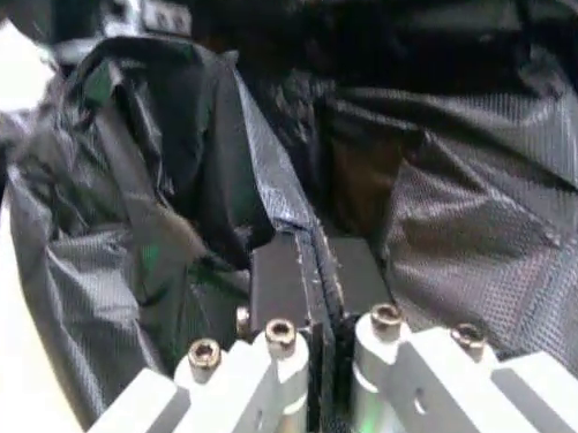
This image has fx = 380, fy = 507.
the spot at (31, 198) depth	15.5 cm
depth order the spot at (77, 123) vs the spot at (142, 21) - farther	The spot at (142, 21)
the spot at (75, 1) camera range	18.3 cm
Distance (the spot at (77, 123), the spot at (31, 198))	3.2 cm
